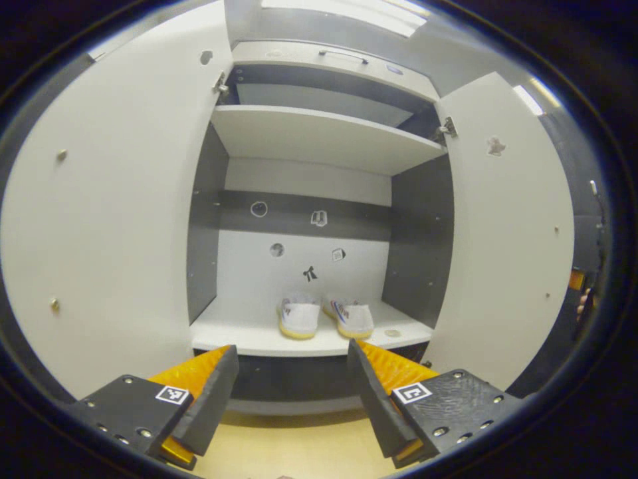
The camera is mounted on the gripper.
depth of the shoe cabinet at (325,140)
[A] 60 cm
[B] 41 cm
[C] 28 cm
=> [B]
When you look at this picture and think about how far things are from the camera, which would you say is nearer, pixel (474,251) or pixel (316,138)?
[A] pixel (474,251)
[B] pixel (316,138)
=> [A]
Looking at this photo, what's the depth of the bottom shelf at (240,333)?
[A] 35 cm
[B] 24 cm
=> [A]
Depth estimate for pixel (370,249), please.
[A] 63 cm
[B] 26 cm
[C] 41 cm
=> [A]
Relative to the camera, is pixel (248,186) farther off than pixel (462,263)?
[A] Yes
[B] No
=> [A]
Tell me if pixel (164,364) is beyond 10 cm from the camera.
[A] Yes
[B] No
=> [A]
Is the separation between pixel (245,328) and the camera under 20 cm?
[A] Yes
[B] No
=> [B]
